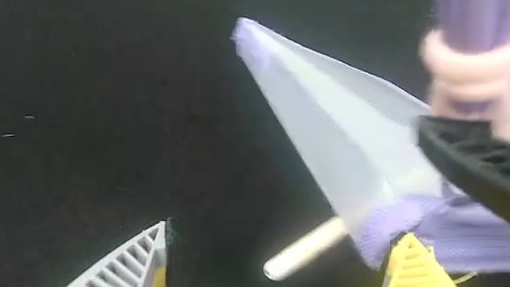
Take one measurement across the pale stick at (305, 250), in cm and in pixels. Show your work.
Physical size ~ 1.5 cm
Edge pixels: (298, 239), (312, 261)
Size in pixels = sqrt((312 - 298)**2 + (261 - 239)**2) = 26 px
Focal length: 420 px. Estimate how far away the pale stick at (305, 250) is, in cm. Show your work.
Depth = focal length * physical size / size in pixels = 420 * 1.5 / 26 = 24.2 cm
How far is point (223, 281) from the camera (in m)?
0.242
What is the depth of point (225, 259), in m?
0.250
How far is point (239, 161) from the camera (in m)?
0.295
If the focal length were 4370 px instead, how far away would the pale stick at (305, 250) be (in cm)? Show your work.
Depth = focal length * physical size / size in pixels = 4370 * 1.5 / 26 = 252.1 cm
